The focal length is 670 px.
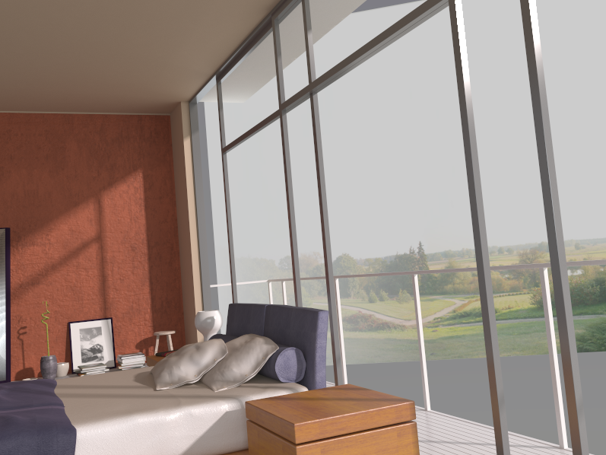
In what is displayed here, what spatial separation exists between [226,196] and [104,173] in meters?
1.90

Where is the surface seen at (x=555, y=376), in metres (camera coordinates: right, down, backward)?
(1.38, 0.81, -3.68)

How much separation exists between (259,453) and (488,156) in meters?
21.2

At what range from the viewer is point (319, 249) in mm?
24589

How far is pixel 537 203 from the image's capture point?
73.8 feet

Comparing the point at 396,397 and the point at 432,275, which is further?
the point at 432,275

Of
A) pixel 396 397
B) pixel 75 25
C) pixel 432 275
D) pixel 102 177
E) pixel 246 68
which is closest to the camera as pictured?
pixel 396 397

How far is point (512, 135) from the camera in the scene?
74.8ft

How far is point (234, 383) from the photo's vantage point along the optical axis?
3653mm

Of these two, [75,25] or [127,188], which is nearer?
[75,25]

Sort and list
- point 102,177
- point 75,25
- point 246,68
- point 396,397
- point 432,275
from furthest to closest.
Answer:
point 432,275 → point 102,177 → point 246,68 → point 75,25 → point 396,397

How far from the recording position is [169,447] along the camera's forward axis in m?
3.20

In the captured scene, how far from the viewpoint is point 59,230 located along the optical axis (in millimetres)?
7518

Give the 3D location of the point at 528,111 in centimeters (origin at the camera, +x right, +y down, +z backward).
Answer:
(770, -395, -2265)

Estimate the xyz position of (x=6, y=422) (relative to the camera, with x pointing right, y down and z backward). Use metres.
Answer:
(-1.32, 0.87, -3.07)

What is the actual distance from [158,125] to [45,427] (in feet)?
17.9

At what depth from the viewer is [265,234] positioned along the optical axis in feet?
82.7

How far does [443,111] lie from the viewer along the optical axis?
23483 mm

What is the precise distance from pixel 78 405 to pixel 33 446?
0.62 metres

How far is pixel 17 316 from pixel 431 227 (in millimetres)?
17868

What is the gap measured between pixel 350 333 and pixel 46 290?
17614 mm

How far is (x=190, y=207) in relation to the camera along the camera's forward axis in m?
7.52

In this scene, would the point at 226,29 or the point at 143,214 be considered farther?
the point at 143,214
